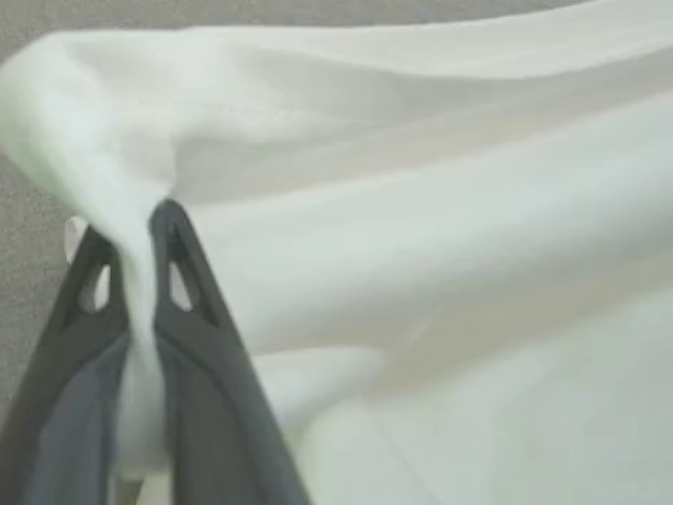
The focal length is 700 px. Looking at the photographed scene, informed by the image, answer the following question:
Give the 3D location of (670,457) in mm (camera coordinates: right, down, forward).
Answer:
(110, 69, 288)

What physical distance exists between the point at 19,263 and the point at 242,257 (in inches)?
5.90

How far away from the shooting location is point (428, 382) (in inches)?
10.49

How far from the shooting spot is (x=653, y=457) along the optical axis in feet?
0.935

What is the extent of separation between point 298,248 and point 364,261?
0.014 m

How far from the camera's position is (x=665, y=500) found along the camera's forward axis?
275mm

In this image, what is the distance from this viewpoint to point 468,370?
0.277 m

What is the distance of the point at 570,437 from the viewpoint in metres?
0.278

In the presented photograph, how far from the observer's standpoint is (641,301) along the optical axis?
0.331 metres

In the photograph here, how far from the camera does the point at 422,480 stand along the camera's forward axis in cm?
24.3

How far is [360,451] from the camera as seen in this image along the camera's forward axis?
0.239 meters

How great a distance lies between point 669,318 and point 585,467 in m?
0.088

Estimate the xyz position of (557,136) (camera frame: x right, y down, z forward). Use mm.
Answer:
(45, -25, 165)

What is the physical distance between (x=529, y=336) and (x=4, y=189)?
209 mm

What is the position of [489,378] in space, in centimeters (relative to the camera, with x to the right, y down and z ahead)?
(5.1, 4.3, 27.9)

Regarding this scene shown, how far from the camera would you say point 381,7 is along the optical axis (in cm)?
41.6
